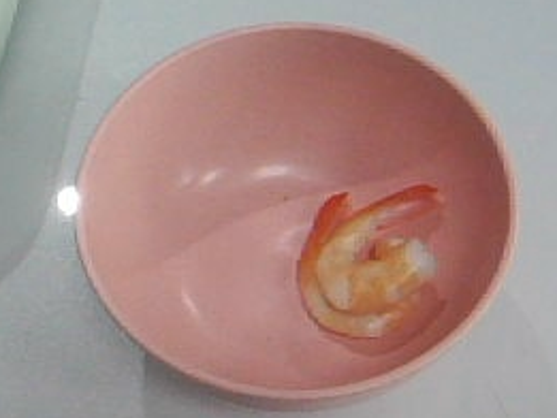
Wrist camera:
Question: what depth is the spot at (x=208, y=378) at
A: 2.167 metres B: 0.565 metres C: 1.107 metres D: 0.289 metres
Answer: D

Question: Now find how far the spot at (x=229, y=161) is from the spot at (x=199, y=30).
A: 0.148 metres B: 0.083 metres
Answer: B

Question: Need depth of the spot at (x=534, y=271) from the camera.
A: 0.039 metres B: 0.373 metres C: 0.175 metres D: 0.082 metres
Answer: B

Question: camera to the spot at (x=331, y=331) distance pls
A: 0.348 metres B: 0.664 metres
Answer: A

Question: Tell me the distance from the camera to the spot at (x=199, y=30).
A: 0.433 metres B: 0.919 metres C: 0.204 metres
Answer: A

Question: How far away from the viewer does the spot at (x=229, y=161) sit?
A: 0.374 metres B: 0.149 metres C: 0.236 metres
Answer: A

Question: Now find how far the spot at (x=208, y=378) is from the spot at (x=331, y=331).
A: 0.010 metres B: 0.070 metres C: 0.036 metres D: 0.019 metres
Answer: B

